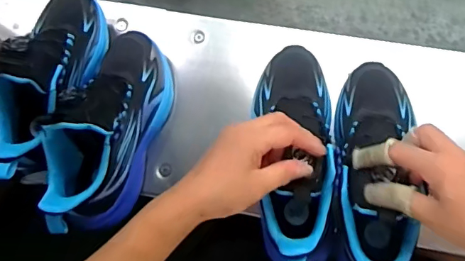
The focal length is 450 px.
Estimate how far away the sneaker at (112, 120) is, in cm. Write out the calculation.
Edges: (135, 30), (60, 233)
True size across the view: about 23.6 cm
Apparent size = sqrt((135 - 60)^2 + (233 - 30)^2) = 216 px
Distance = focal length * true size / apparent size = 450 * 23.6 / 216 = 49.2 cm
